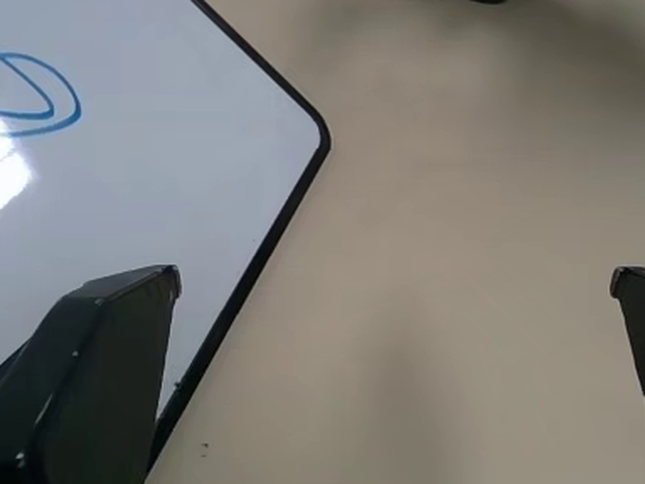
Query: Camera-to-pixel (155, 314) range?
Result: In this image, the depth of pixel (155, 314) is roughly 96 mm.
Query: Check whether the distance from the camera to pixel (149, 304) is below 200 mm.
Result: yep
Query: Estimate the camera's range to pixel (197, 248).
Result: The distance between the lens and pixel (197, 248) is 184 mm.
Query: Which is nearer to us in this shot, pixel (297, 216) or pixel (359, 444)?
Result: Of pixel (297, 216) and pixel (359, 444), nearest the camera position is pixel (359, 444).
